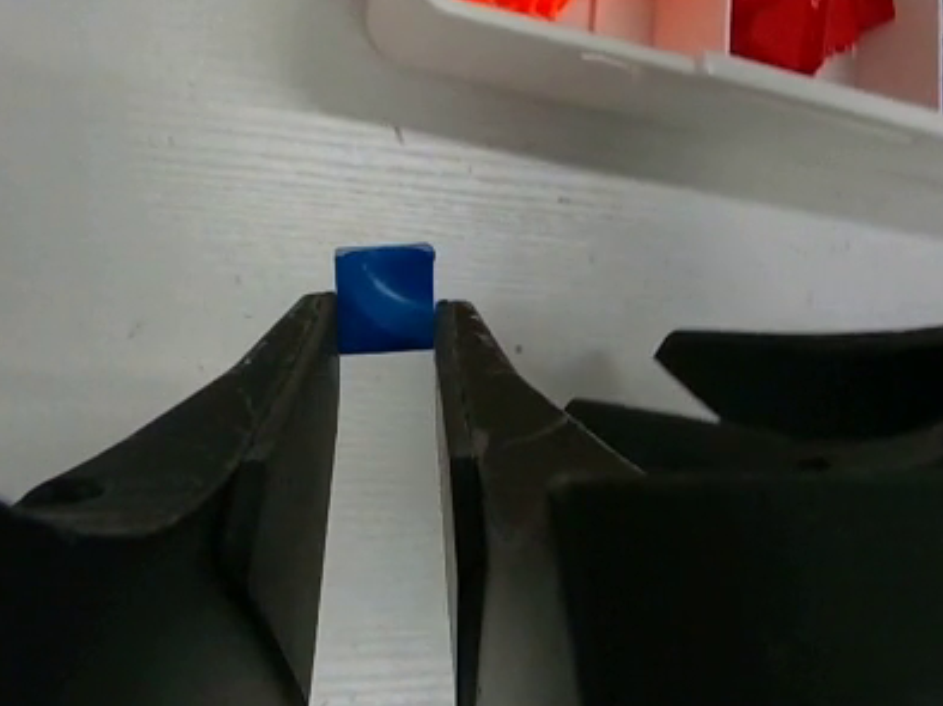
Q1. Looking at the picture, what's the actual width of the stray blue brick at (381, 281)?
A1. Maybe 15 millimetres.

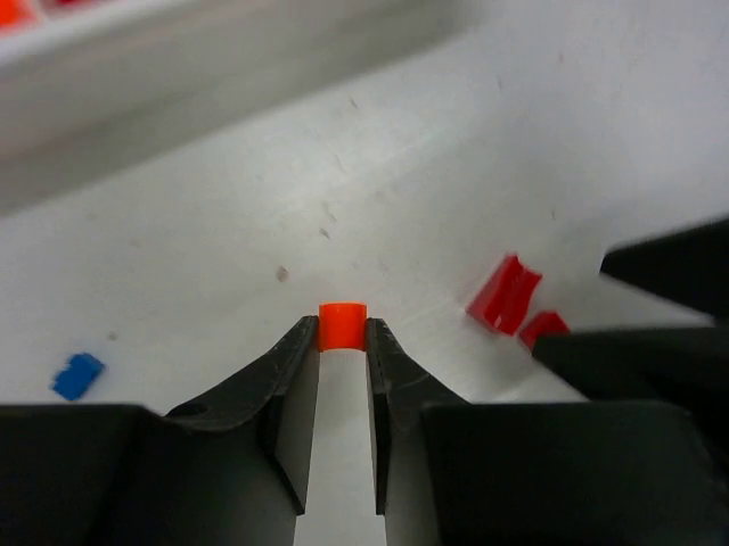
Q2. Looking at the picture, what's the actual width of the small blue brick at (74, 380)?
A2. Maybe 11 millimetres.

